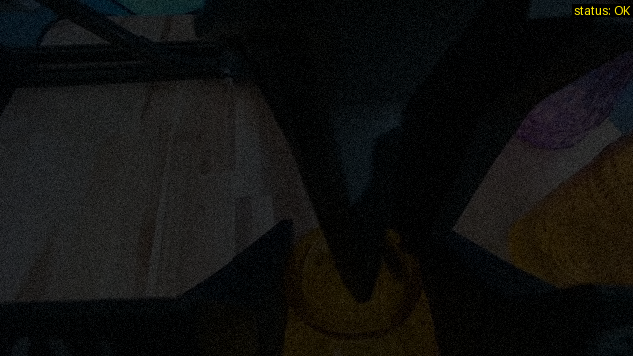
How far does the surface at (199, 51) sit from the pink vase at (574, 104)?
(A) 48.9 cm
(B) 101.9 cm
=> (A) 48.9 cm
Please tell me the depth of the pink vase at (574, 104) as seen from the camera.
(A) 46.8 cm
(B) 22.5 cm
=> (B) 22.5 cm
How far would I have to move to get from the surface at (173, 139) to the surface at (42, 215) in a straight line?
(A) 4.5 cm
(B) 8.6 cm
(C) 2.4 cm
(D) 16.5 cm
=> (D) 16.5 cm
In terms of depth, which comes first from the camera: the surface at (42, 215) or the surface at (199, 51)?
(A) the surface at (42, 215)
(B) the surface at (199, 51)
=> (A) the surface at (42, 215)
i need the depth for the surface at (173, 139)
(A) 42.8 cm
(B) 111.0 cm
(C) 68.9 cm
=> (A) 42.8 cm
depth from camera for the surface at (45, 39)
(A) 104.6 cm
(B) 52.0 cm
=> (B) 52.0 cm
